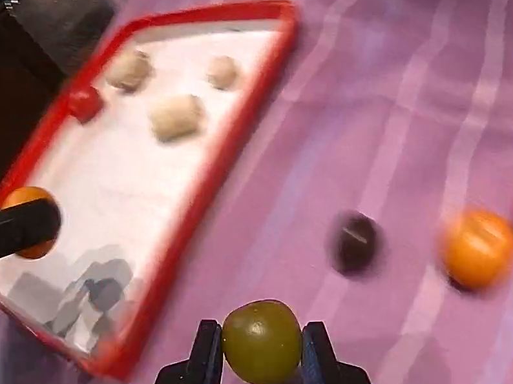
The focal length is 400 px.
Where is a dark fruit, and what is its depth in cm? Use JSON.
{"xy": [353, 244], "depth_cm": 17.4}
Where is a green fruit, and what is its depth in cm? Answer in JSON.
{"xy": [263, 343], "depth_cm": 11.6}
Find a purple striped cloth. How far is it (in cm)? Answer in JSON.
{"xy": [489, 53], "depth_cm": 21.6}
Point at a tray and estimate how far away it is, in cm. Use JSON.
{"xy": [258, 93], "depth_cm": 25.0}
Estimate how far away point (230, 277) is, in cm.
20.7
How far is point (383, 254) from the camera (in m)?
0.186
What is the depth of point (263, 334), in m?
0.117
